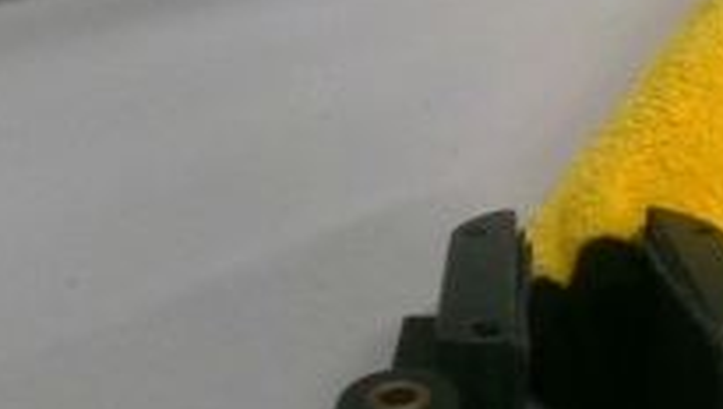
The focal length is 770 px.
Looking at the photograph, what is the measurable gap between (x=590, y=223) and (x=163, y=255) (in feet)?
0.20

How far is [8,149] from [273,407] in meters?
0.05

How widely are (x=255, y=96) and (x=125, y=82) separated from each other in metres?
0.02

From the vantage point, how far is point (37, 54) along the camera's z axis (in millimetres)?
128

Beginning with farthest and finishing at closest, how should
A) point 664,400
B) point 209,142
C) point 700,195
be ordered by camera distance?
point 209,142
point 700,195
point 664,400

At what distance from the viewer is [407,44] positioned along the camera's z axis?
0.14 metres

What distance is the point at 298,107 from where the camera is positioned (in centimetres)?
12.7

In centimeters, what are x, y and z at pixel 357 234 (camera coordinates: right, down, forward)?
(0.0, 0.5, 11.7)

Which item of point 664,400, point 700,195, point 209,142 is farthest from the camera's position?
point 209,142

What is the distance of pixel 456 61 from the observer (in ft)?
0.44

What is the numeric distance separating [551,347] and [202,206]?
0.06 m

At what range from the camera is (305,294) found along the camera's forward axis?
11.2cm

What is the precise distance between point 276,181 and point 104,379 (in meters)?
0.04

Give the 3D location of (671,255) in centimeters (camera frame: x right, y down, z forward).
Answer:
(3.4, 0.6, 8.0)

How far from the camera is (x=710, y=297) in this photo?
0.229 feet

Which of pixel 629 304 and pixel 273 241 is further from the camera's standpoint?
pixel 273 241

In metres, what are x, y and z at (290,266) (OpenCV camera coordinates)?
(-0.010, 0.009, 0.114)

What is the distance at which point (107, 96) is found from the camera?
0.413 ft

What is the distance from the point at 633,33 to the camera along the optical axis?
5.53 inches

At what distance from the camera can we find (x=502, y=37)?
137mm

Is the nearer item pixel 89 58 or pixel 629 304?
pixel 629 304

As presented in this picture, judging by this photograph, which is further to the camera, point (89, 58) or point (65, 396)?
point (89, 58)

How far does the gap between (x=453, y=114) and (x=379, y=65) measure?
0.050 feet
